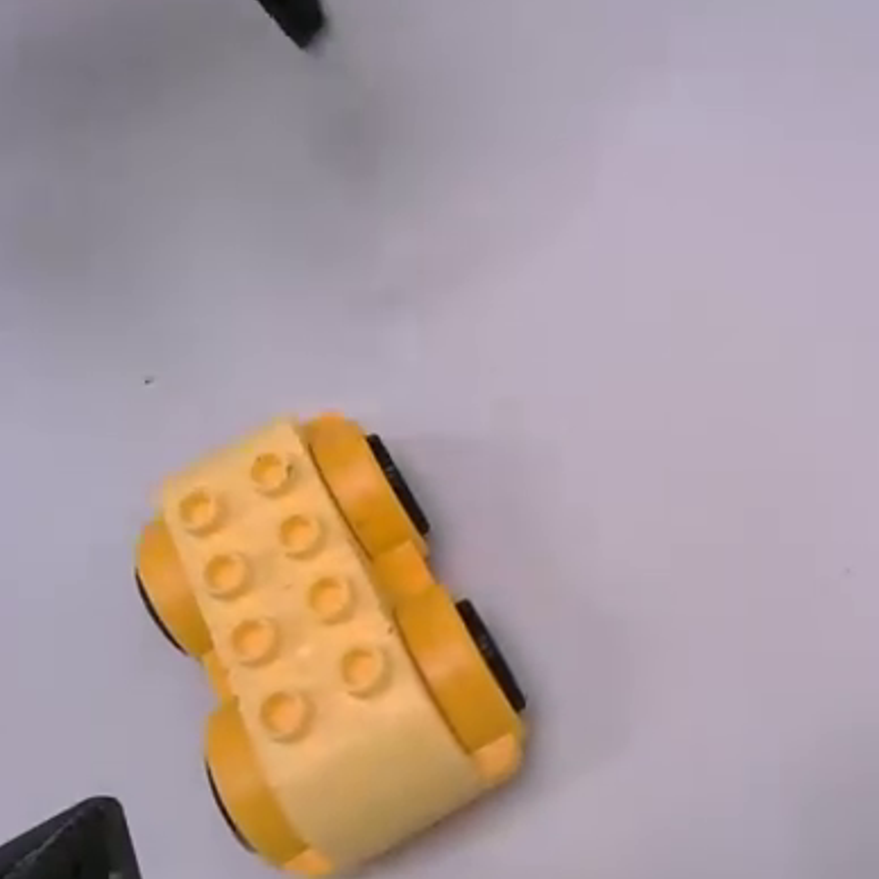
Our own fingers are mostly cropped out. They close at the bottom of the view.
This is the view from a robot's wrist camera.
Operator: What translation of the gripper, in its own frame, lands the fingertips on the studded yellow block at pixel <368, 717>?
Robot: Left: 1.4 in / down: 1.2 in / forward: 2.3 in
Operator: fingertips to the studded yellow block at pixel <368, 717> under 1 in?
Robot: Nope
